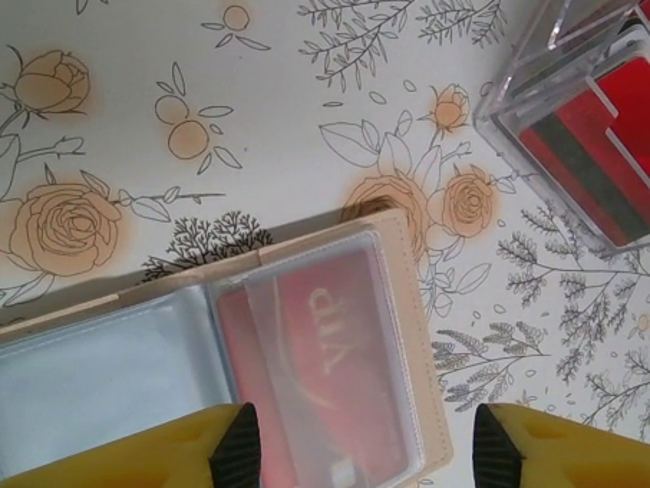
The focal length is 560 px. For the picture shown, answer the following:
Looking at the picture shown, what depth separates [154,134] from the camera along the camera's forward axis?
6.63 inches

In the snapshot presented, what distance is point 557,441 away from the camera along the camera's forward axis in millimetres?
73

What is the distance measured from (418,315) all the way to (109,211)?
11.3 cm

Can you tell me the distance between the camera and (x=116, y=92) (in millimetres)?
163

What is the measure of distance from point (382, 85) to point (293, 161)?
0.046m

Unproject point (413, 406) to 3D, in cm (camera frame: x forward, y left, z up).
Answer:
(20.8, -3.3, -6.0)

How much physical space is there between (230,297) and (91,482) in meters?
0.103

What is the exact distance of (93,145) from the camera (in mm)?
161

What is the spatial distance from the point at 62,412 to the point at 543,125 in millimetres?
195

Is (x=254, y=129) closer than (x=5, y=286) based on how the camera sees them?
No

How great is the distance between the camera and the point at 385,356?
0.200 m

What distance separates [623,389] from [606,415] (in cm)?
1.7

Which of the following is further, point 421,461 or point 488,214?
point 488,214

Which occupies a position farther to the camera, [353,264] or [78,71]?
[353,264]

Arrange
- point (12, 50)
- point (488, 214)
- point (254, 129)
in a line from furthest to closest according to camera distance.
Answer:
point (488, 214)
point (254, 129)
point (12, 50)

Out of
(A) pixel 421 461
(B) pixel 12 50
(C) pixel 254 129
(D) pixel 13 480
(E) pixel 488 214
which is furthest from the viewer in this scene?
(E) pixel 488 214

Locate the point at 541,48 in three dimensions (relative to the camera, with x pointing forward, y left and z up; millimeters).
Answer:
(220, -88, 80)

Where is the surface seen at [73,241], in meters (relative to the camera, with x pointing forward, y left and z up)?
(0.161, 0.070, 0.001)

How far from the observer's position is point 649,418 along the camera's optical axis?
0.968 feet

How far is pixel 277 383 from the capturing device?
0.182 m

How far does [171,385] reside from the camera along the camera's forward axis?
0.168 m

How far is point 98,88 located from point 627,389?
0.282 meters

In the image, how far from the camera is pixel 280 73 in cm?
18.5
